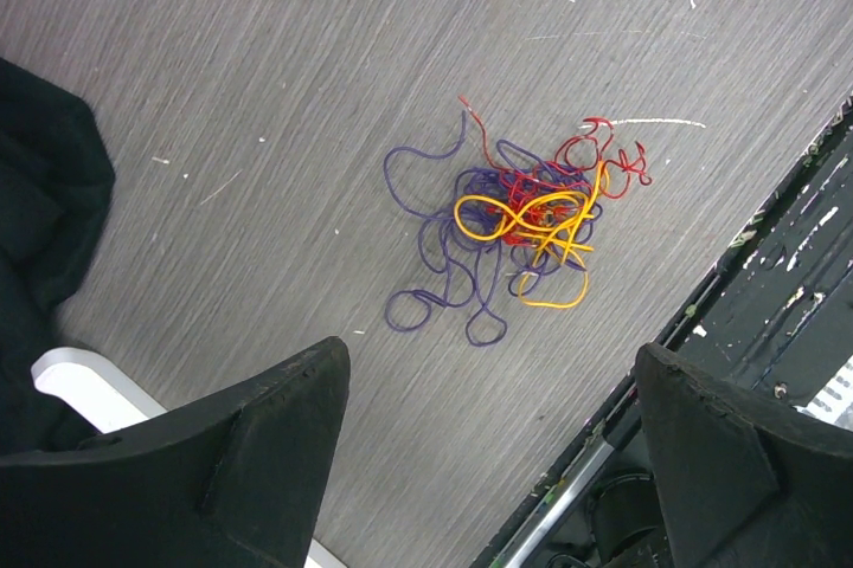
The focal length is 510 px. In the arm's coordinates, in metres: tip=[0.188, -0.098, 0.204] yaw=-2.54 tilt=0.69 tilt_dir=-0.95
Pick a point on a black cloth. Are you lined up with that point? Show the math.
Black cloth: pixel (53, 165)
Where the gripper would land, going straight down: (499, 261)
Offset right in the image ≈ -0.268 m
Offset up in the image ≈ 0.063 m
Image right, in the arm's axes = (cos(yaw), sin(yaw)) = (cos(-2.54), sin(-2.54)) = (-0.824, -0.566)
Image up, in the arm's axes = (-sin(yaw), cos(yaw)) = (0.566, -0.824)
Move = offset right × image right + offset up × image up = -0.268 × (-0.824, -0.566) + 0.063 × (0.566, -0.824) = (0.256, 0.100) m
New position = tip + move = (0.188, -0.098) + (0.256, 0.100) = (0.444, 0.002) m
Distance to move = √(0.256² + 0.100²) = 0.275 m
Lined up (within 0.02 m)? 0.275 ≥ 0.02, so no
